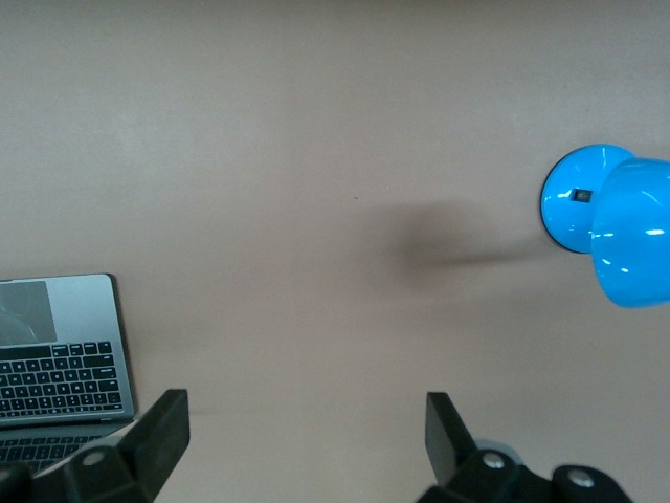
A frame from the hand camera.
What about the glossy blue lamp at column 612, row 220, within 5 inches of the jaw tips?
no
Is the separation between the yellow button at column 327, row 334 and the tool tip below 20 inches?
not in view
